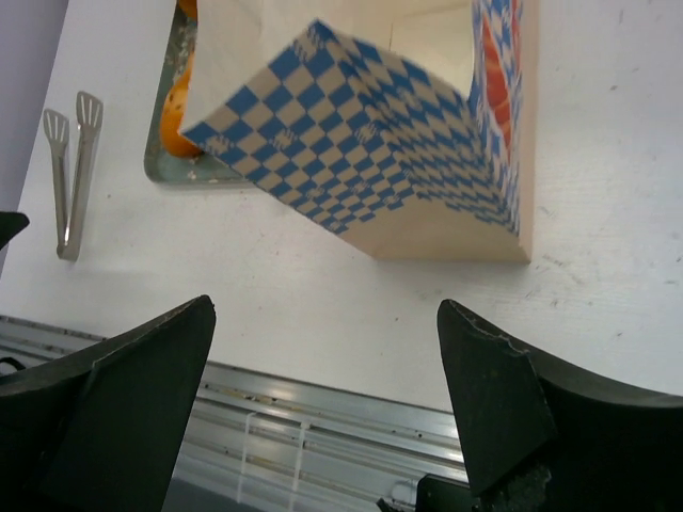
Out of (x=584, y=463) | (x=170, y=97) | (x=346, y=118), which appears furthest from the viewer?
(x=170, y=97)

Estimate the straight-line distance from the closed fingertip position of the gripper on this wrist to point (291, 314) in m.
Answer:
0.319

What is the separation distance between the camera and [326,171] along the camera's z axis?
241mm

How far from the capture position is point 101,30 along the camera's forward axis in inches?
28.81

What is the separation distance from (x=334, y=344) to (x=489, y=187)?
26.9 cm

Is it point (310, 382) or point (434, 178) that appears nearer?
point (434, 178)

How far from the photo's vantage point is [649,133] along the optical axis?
34.5 centimetres

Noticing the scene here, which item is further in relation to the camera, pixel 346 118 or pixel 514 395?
pixel 346 118

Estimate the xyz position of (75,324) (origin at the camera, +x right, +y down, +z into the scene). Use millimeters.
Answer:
(-399, 93, 620)

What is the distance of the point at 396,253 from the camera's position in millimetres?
400

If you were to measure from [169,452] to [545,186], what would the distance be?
1.200ft

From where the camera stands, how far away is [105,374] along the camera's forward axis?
0.274 ft

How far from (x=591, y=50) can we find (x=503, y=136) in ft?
0.885

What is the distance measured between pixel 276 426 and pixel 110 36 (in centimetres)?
71.1

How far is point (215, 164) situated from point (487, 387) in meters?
0.515

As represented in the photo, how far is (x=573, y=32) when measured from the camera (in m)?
0.386

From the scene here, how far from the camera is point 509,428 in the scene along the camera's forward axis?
8.8cm

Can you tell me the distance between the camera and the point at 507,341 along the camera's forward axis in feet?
0.337

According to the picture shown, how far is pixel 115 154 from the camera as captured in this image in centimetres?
65.0

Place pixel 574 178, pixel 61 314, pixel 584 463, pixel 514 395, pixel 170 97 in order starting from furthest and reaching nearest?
1. pixel 61 314
2. pixel 170 97
3. pixel 574 178
4. pixel 514 395
5. pixel 584 463

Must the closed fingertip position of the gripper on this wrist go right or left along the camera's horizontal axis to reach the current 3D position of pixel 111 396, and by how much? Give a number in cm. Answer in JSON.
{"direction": "left", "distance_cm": 4.1}

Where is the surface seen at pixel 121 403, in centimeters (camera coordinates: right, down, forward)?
(-4.8, 3.1, 8.9)

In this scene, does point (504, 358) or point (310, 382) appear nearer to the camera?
point (504, 358)

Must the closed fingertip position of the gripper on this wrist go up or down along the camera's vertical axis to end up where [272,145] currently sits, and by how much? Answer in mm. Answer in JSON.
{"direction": "up", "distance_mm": 74}

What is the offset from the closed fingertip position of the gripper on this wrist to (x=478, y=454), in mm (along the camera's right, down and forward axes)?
(42, 33, -42)

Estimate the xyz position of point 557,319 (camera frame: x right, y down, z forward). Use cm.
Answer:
(18.1, 4.8, 34.9)

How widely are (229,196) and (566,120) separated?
1.254ft
